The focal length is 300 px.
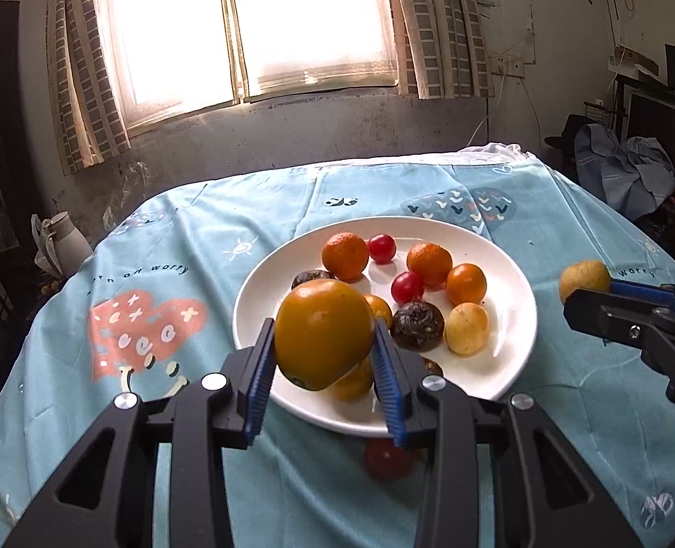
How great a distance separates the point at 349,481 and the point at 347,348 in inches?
4.63

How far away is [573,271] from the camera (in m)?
0.107

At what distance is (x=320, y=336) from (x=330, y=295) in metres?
0.015

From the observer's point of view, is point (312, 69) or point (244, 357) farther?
point (312, 69)

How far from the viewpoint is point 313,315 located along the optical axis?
10.0 centimetres

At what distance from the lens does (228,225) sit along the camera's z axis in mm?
423

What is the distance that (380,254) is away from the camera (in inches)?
12.29

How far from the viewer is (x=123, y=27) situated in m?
0.669

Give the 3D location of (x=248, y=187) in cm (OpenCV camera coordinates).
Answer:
(-17.4, -16.9, 55.6)

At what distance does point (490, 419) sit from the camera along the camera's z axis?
0.227ft

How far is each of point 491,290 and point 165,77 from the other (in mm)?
1210

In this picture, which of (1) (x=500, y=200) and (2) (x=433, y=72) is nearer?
(1) (x=500, y=200)

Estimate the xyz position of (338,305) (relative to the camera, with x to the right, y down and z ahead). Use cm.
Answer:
(0.0, 1.1, 10.3)

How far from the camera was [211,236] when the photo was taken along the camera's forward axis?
0.393 m

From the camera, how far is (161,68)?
796 mm

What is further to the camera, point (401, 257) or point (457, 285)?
point (401, 257)

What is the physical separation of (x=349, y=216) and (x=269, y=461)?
325mm

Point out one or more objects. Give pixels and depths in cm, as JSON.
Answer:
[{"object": "white jug", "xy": [62, 242], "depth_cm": 63.0}, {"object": "large orange fruit", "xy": [323, 332], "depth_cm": 9.8}, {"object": "red tomato", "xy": [387, 458], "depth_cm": 15.1}, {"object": "white plate", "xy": [269, 281], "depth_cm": 29.0}, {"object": "light blue printed cloth", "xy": [175, 281], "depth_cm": 32.0}]
